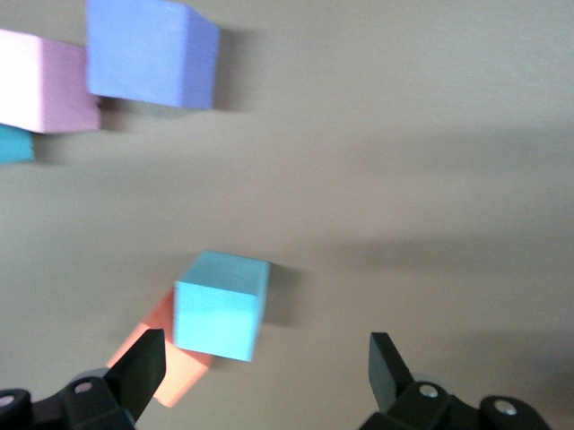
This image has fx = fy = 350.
Does a band rising from the image's bottom edge touch the orange block located at <183, 370> before it touches the light blue block located at <220, 304>?
A) yes B) no
-> A
If the image were flipped top to bottom before planning, on which side, left or right, would the orange block located at <183, 370> appear?
A) left B) right
-> A
